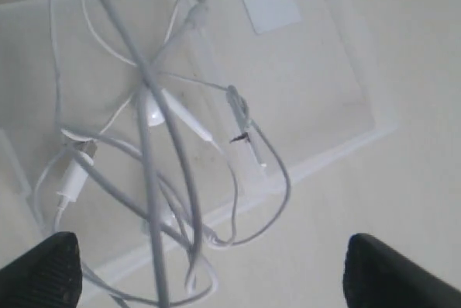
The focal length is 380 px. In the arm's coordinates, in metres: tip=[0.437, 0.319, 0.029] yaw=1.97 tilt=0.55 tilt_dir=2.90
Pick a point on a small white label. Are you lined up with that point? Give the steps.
Small white label: pixel (270, 4)
Spot straight below the gripper: (169, 236)
Gap right in the image ≈ 0.054 m
Gap up in the image ≈ 0.122 m
Image right, in the arm's axes = (cos(yaw), sin(yaw)) = (cos(1.97), sin(1.97)) = (-0.389, 0.921)
Image up, in the arm's axes = (-sin(yaw), cos(yaw)) = (-0.921, -0.389)
Move = gap right * image right + gap up * image up = 0.054 * (-0.389, 0.921) + 0.122 * (-0.921, -0.389) = (-0.133, 0.002) m
Target = tip + move = (0.437, 0.319) + (-0.133, 0.002) = (0.304, 0.321) m
Length of the move = sqrt((-0.133)^2 + 0.002^2) = 0.133 m
Lined up (within 0.02 m)? 0.133 >= 0.02, so no
